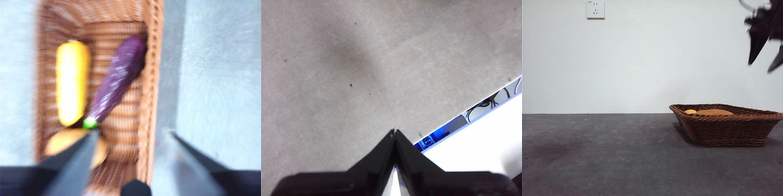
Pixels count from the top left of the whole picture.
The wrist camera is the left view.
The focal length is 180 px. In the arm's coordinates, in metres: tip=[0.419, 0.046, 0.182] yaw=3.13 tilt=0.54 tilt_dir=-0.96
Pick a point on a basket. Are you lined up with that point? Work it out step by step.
Basket: at (150, 81)
Where the gripper would land: (167, 120)
Error right in the image ~ -0.012 m
Error up in the image ~ 0.052 m
Image right, in the arm's axes = (cos(yaw), sin(yaw)) = (cos(3.13), sin(3.13)) = (-1.000, 0.012)
Image up, in the arm's axes = (-sin(yaw), cos(yaw)) = (-0.012, -1.000)
Move = error right * image right + error up * image up = -0.012 * (-1.000, 0.012) + 0.052 * (-0.012, -1.000) = (0.011, -0.052) m
New position = tip + move = (0.419, 0.046) + (0.011, -0.052) = (0.430, -0.006) m
Length of the move = sqrt(0.011**2 + (-0.052)**2) = 0.053 m
Lined up (within 0.02 m)? 0.053 >= 0.02, so no
